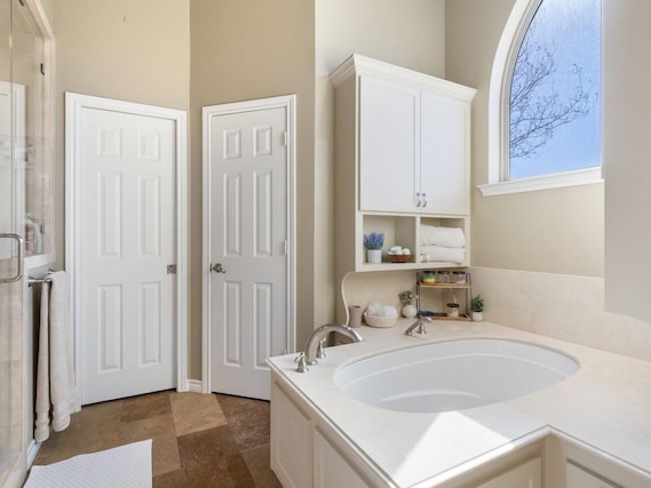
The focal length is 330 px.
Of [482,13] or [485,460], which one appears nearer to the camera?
[485,460]

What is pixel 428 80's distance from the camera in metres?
2.21

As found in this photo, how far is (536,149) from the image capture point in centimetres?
219

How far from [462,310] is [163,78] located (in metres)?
2.83

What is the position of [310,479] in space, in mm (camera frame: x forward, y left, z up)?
(1225, 55, -867)

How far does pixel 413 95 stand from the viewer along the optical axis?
2191 mm

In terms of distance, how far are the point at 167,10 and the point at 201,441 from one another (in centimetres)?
299

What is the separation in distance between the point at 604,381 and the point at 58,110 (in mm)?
3376

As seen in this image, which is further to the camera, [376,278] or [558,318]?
[376,278]

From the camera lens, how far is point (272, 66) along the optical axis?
235 centimetres

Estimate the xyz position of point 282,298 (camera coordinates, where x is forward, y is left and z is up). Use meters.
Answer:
(2.35, 0.31, -0.39)

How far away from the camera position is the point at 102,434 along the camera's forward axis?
1955mm

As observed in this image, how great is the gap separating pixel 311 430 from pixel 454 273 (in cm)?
170

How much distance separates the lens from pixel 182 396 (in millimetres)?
2450

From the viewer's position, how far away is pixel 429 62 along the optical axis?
2651 mm

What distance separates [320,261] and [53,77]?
2.13 meters

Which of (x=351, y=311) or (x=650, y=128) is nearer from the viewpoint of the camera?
(x=650, y=128)

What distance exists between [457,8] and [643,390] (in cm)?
270

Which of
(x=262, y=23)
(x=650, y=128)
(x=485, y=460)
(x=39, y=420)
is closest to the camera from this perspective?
(x=650, y=128)

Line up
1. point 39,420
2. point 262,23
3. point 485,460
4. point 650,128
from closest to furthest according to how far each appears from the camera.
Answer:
point 650,128 < point 485,460 < point 39,420 < point 262,23

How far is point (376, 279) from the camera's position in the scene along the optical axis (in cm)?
240

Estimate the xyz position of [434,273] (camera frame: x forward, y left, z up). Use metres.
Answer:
(2.51, -0.81, -0.22)

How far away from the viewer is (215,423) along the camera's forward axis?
2.09m
